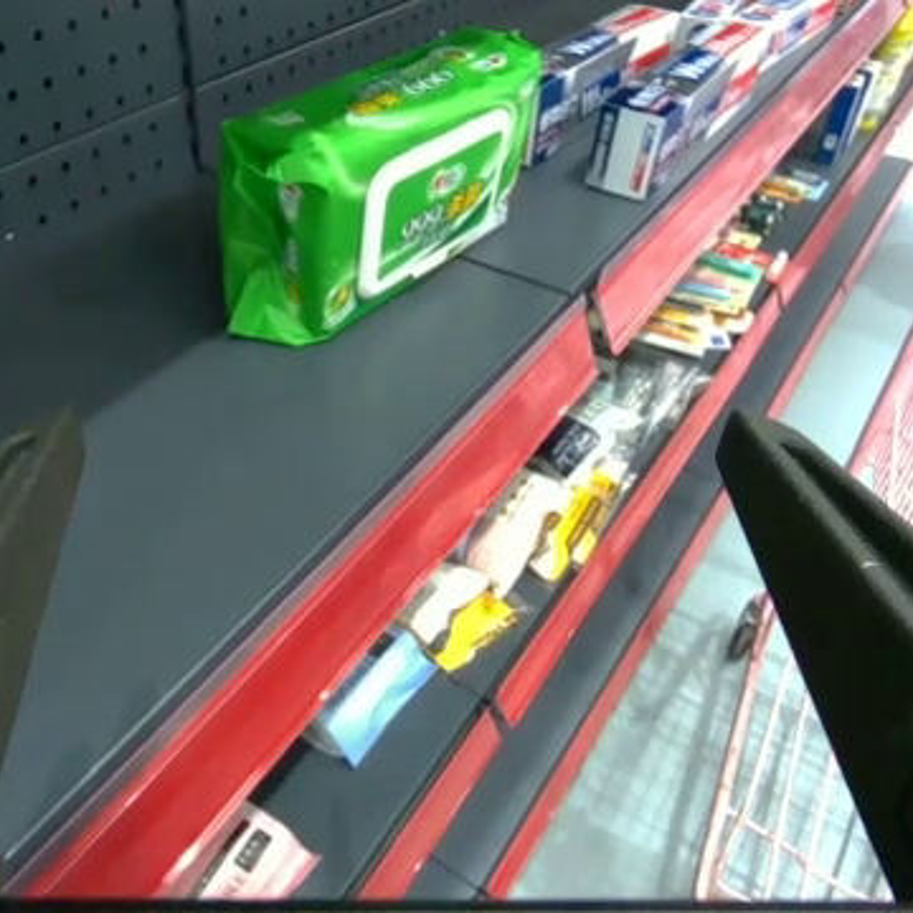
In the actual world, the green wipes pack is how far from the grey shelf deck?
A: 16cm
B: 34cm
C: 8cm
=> A
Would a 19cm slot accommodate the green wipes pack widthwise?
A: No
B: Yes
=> B
